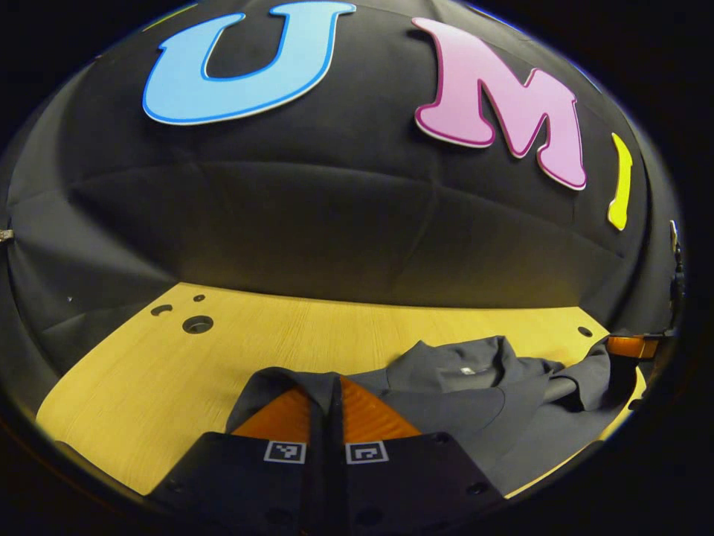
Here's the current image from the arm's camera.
Q: in the picture how much farther away the table at pixel (165, 372) is than point (268, 434)
Options: 11 inches | 22 inches | 5 inches | 3 inches
A: 5 inches
Q: Quick one: depth of point (451, 206)?
Options: 12 inches | 36 inches | 18 inches | 25 inches
A: 12 inches
Q: Distance, point (268, 434) to the table at pixel (165, 372)?
Options: 10 inches | 17 inches
A: 10 inches
Q: Could you tell me how far apart point (384, 192) and point (193, 163) really are?
Options: 11 inches | 7 inches | 17 inches
A: 11 inches
Q: Work out how far point (510, 382) is from the camera's viewpoint.
Options: 15 inches | 4 inches | 10 inches | 6 inches
A: 10 inches
Q: i need the depth for point (384, 192)
Options: 12 inches | 7 inches | 22 inches
A: 12 inches
